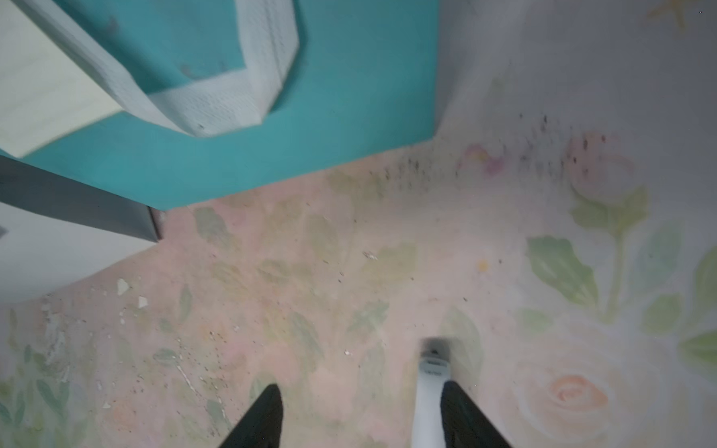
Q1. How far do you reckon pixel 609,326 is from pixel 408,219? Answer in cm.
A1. 13.8

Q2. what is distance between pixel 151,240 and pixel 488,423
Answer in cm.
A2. 32.6

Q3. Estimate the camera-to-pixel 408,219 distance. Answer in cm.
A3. 20.4

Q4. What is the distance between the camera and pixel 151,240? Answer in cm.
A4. 27.7

